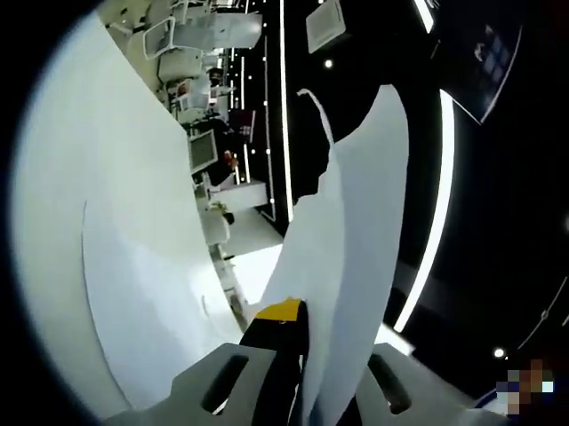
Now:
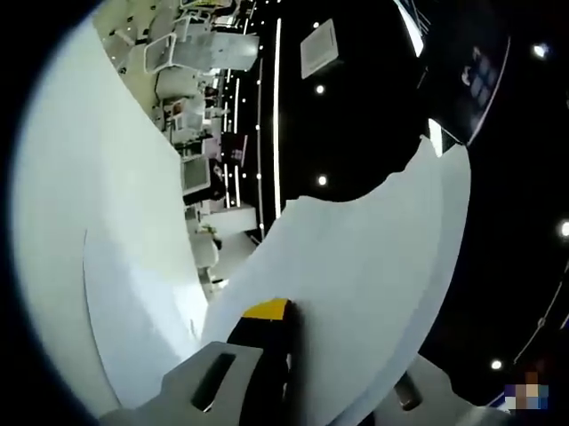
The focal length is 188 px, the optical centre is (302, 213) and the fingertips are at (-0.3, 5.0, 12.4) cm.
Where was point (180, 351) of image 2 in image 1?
[192, 334]
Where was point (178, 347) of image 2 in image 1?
[190, 330]
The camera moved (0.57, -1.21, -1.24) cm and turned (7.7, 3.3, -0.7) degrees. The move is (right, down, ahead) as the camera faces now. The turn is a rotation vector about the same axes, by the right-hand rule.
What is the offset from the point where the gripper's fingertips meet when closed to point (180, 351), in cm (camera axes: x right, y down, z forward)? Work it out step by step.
Match in image 1: (192, 334)
Lens distortion: too large to triangulate
Estimated depth: about 17.1 cm
Right of the camera: about -17.8 cm
Down from the camera: about 20.1 cm
Offset = (right, down, depth) - fingertips = (-17.8, 20.1, 17.1) - (-0.3, 5.0, 12.4) = (-17.5, 15.1, 4.7) cm
Between the fingers? no
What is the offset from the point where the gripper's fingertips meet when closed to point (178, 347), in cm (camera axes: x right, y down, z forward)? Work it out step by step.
Match in image 1: (190, 330)
Lens distortion: too large to triangulate
Estimated depth: about 17.3 cm
Right of the camera: about -18.0 cm
Down from the camera: about 19.4 cm
Offset = (right, down, depth) - fingertips = (-18.0, 19.4, 17.3) - (-0.3, 5.0, 12.4) = (-17.7, 14.4, 4.9) cm
Between the fingers? no
